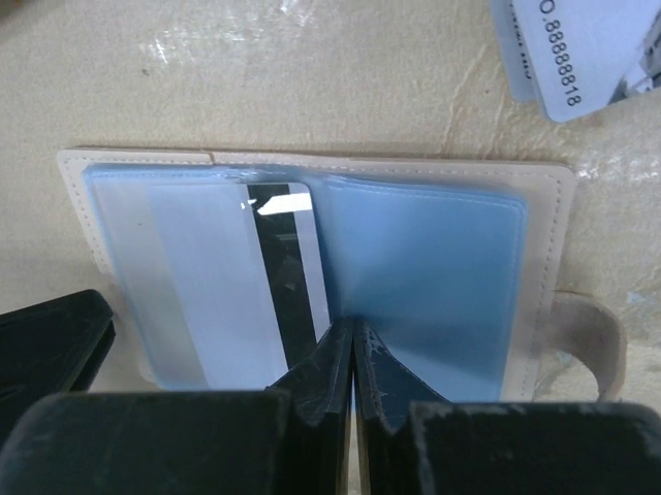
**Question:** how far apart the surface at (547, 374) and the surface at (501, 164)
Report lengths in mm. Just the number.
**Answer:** 75

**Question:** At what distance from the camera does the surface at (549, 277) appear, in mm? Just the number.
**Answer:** 127

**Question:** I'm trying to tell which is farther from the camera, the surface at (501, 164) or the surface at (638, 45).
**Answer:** surface at (501, 164)

